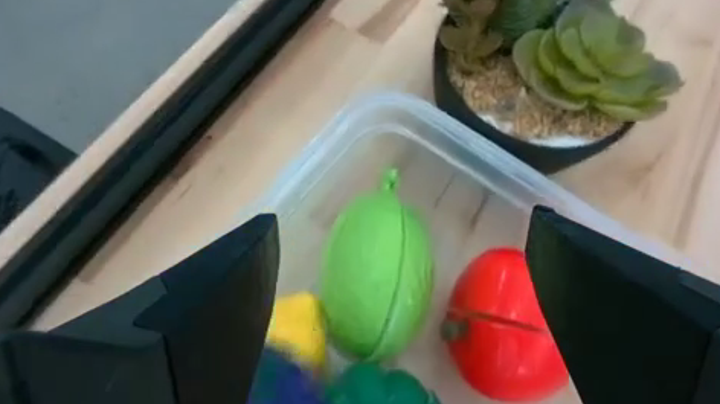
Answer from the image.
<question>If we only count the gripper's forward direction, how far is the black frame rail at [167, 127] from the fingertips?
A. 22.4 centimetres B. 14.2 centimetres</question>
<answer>B. 14.2 centimetres</answer>
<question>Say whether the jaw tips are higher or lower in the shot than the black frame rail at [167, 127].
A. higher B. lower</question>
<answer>B. lower</answer>
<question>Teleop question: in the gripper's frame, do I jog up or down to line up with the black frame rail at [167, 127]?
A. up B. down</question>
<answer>B. down</answer>
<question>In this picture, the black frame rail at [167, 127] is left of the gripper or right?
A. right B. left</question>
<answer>B. left</answer>
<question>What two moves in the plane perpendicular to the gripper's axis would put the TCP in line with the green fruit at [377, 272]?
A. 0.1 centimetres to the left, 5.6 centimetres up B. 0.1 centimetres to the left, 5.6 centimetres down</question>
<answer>B. 0.1 centimetres to the left, 5.6 centimetres down</answer>
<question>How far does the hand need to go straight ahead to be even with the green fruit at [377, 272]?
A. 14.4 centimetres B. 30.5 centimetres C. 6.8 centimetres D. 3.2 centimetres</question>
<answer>C. 6.8 centimetres</answer>
